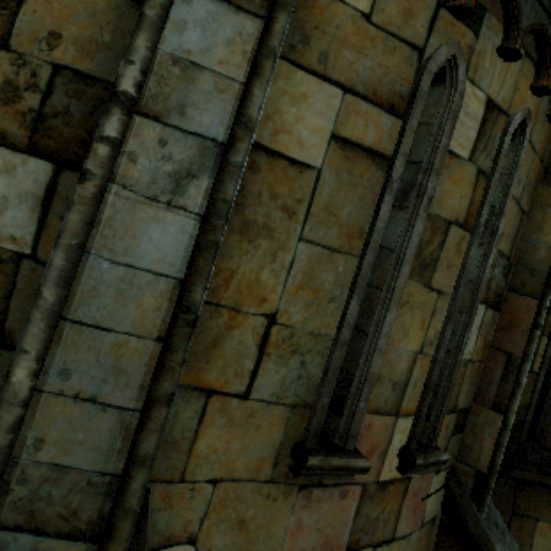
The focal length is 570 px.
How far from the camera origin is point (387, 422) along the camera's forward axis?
12.3 feet

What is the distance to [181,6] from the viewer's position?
2.32m

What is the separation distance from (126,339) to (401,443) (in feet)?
7.39

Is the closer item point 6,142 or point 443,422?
point 6,142

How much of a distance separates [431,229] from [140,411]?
6.83 ft

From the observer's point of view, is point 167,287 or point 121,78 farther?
point 167,287

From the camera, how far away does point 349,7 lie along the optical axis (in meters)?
2.93

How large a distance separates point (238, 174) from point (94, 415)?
47.5 inches

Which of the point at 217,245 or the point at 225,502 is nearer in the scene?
the point at 217,245

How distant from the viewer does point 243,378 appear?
10.1ft

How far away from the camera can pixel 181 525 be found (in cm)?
309

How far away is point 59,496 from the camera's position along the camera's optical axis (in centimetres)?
251

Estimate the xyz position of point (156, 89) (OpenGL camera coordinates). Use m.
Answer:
(-0.51, 0.80, -2.35)

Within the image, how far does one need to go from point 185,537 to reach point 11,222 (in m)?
1.84

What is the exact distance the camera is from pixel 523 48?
12.4 feet

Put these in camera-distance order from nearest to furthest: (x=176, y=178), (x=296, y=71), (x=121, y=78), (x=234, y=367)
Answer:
(x=121, y=78), (x=176, y=178), (x=296, y=71), (x=234, y=367)

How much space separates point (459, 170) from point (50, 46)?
2.52 metres

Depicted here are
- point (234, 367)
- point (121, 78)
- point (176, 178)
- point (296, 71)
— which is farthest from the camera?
point (234, 367)

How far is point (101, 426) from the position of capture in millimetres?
2511

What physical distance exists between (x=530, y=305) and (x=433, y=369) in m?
1.53

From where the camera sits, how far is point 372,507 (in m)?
3.90

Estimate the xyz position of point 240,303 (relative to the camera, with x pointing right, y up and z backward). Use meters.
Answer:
(-0.19, -0.14, -2.99)

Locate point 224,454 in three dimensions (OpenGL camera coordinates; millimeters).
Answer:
(-274, -933, -3128)
